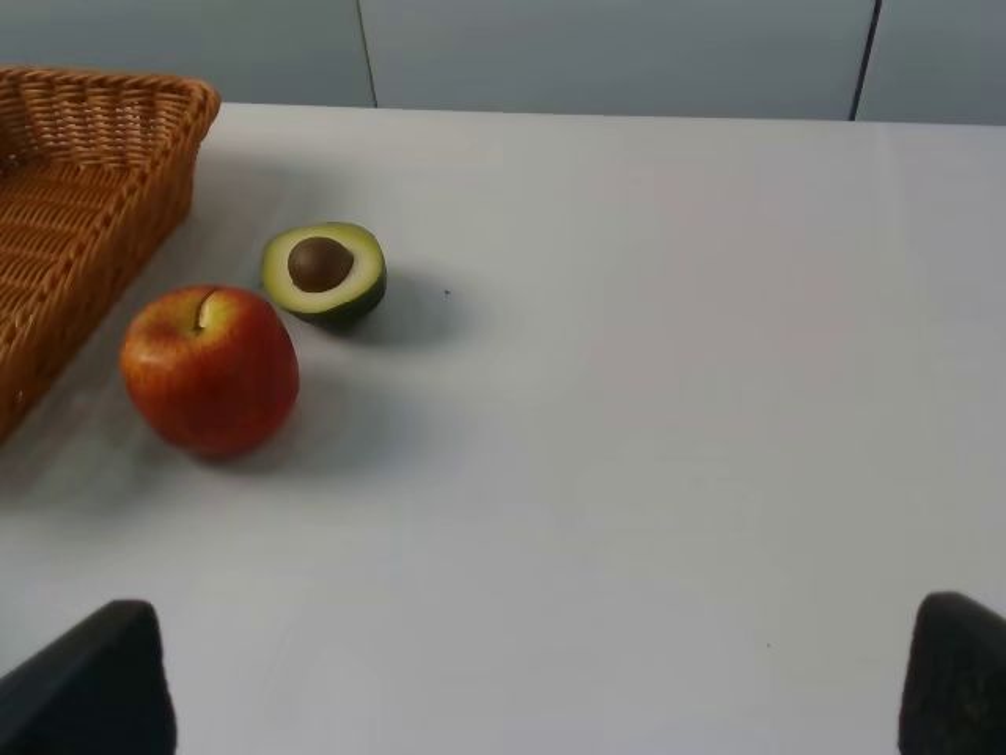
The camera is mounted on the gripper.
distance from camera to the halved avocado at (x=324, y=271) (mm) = 498
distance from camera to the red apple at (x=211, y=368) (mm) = 427
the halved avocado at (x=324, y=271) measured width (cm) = 6.9
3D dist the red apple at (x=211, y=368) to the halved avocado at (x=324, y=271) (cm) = 9.6
